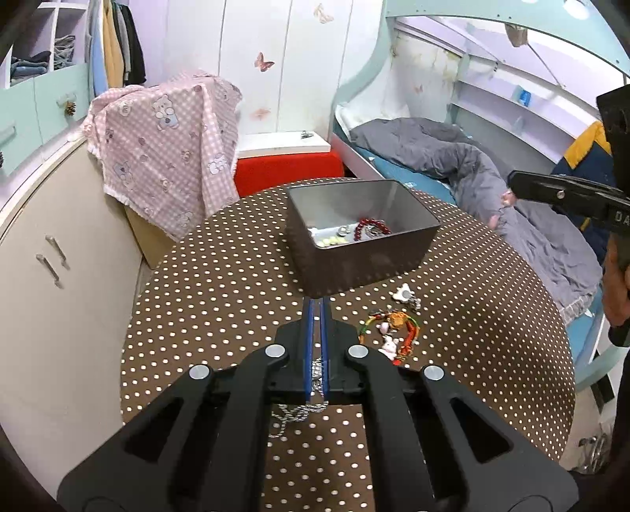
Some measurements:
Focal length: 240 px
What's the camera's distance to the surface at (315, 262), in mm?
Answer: 195
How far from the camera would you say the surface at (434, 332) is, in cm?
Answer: 21
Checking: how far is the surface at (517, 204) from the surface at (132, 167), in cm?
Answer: 169
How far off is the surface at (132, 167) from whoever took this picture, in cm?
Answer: 68
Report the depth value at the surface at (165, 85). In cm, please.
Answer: 72
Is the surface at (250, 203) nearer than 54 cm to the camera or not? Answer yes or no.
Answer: yes
